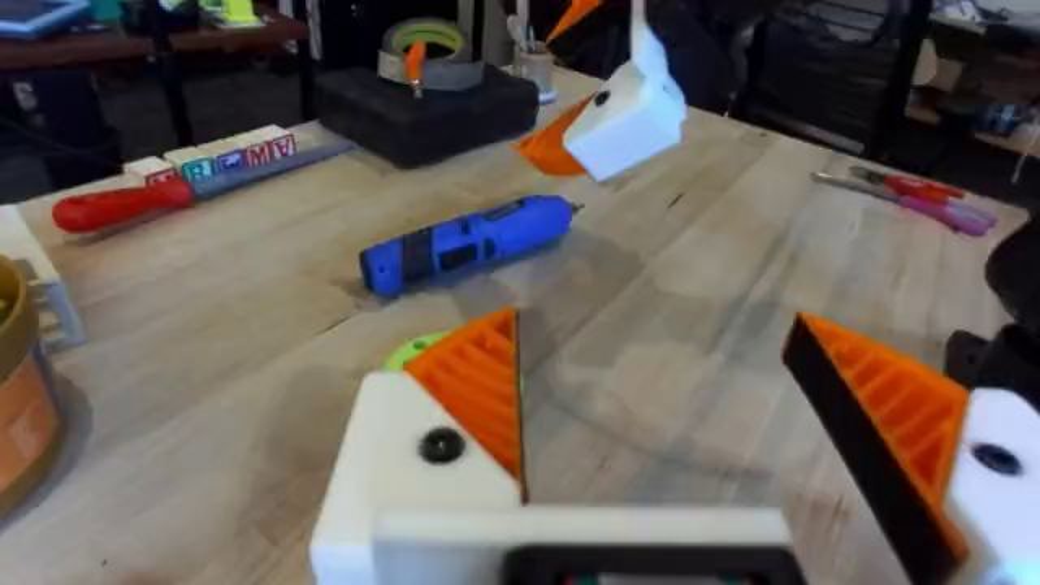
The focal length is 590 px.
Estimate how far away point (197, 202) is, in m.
0.542
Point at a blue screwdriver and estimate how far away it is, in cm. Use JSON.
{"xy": [481, 238], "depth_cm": 48.2}
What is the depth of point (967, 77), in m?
1.600
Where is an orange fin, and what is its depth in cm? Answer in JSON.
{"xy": [540, 147], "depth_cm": 33.4}
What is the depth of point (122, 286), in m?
0.435
